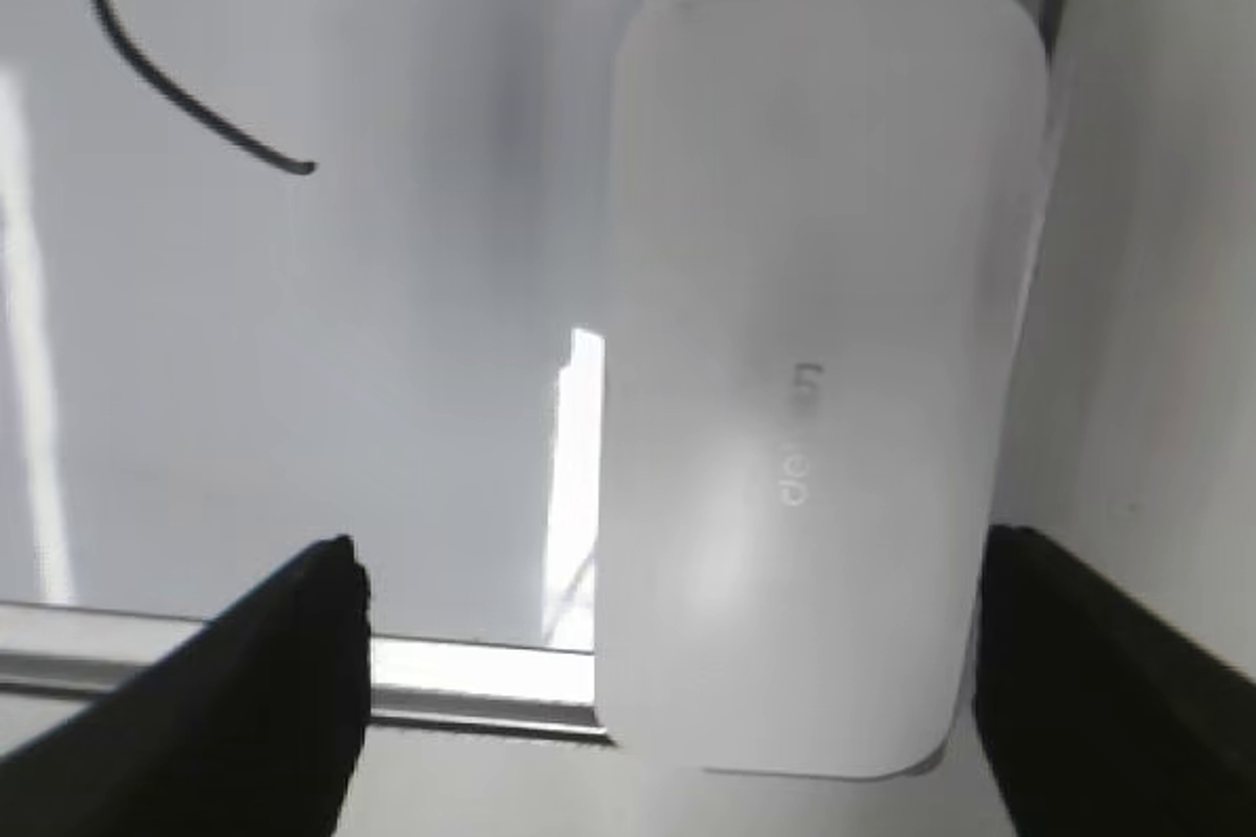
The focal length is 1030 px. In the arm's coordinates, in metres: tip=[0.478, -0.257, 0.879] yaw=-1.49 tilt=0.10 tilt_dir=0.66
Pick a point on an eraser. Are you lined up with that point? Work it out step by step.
Eraser: at (814, 363)
Spot straight below the gripper: (681, 436)
Gap right in the image: about 0.021 m
Gap up in the image: about 0.012 m
Image right, in the arm's axes = (cos(yaw), sin(yaw)) = (cos(-1.49), sin(-1.49)) = (0.081, -0.997)
Image up, in the arm's axes = (-sin(yaw), cos(yaw)) = (0.997, 0.081)
Move = gap right * image right + gap up * image up = 0.021 * (0.081, -0.997) + 0.012 * (0.997, 0.081) = (0.014, -0.020) m
Goal = tip + move = (0.478, -0.257) + (0.014, -0.020) = (0.492, -0.277) m
Length of the move = sqrt(0.014^2 + (-0.020)^2) = 0.024 m
Lined up (within 0.02 m)? 0.024 >= 0.02, so no
